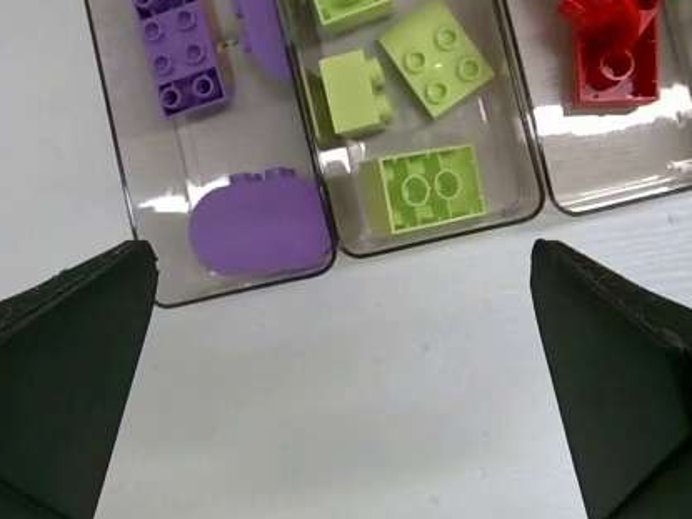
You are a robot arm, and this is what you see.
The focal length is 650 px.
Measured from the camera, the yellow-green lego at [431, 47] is 10.7 in away.
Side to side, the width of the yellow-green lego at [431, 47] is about 1.2 in.
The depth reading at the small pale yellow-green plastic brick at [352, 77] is 10.4 in.
